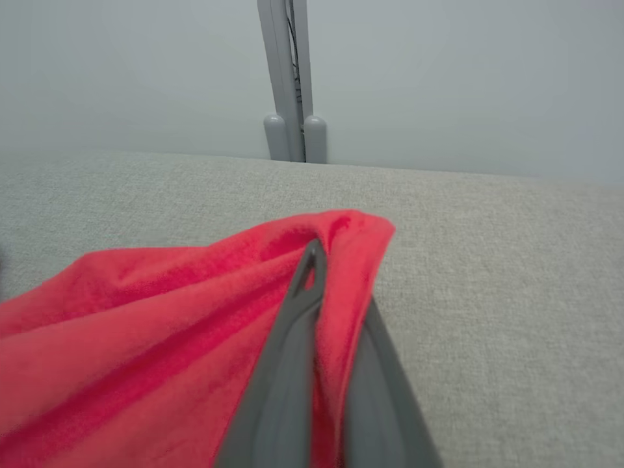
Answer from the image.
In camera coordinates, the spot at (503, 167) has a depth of 53.1 centimetres.
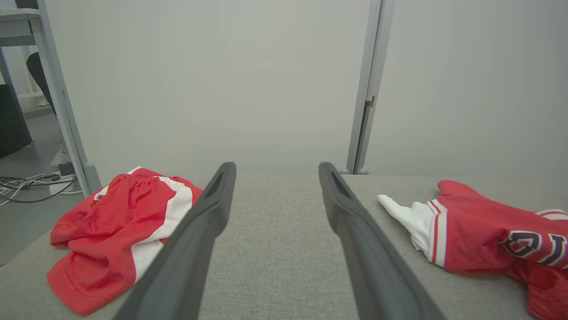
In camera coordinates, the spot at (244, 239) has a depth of 29.2 centimetres.
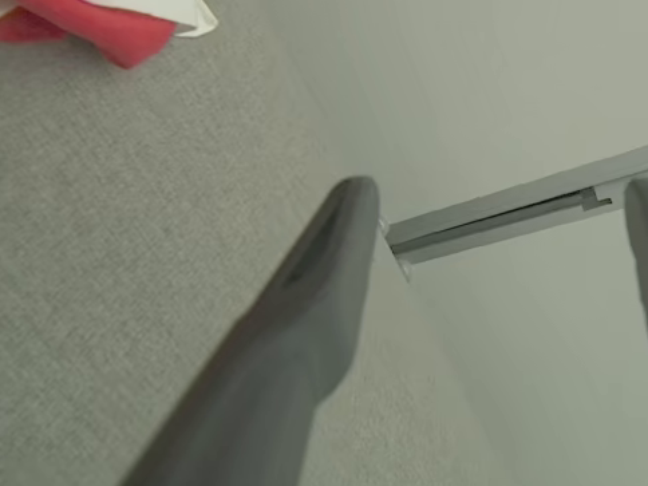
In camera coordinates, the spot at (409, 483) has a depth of 39.0 centimetres.
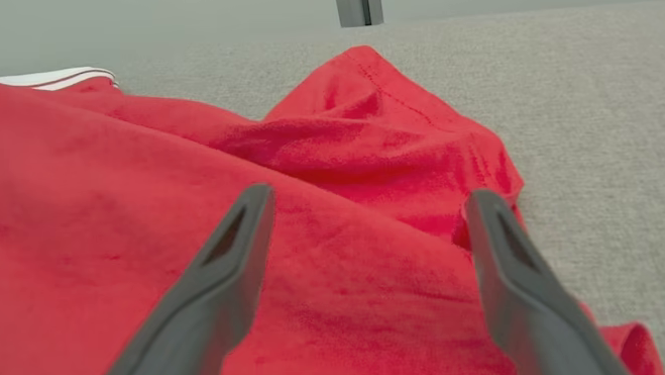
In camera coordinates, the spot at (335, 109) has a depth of 24.2 centimetres.
